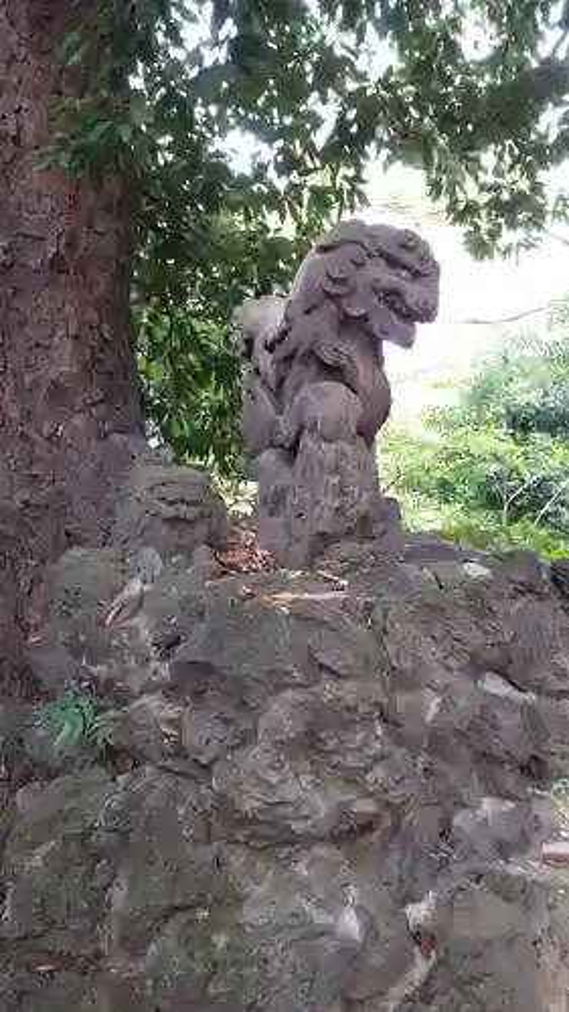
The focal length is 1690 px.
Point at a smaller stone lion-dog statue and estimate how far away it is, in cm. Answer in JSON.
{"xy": [327, 385], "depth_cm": 342.6}
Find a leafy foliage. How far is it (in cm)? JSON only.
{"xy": [75, 727], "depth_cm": 320.1}
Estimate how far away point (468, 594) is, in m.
3.178
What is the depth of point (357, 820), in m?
2.945
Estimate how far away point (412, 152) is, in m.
4.314
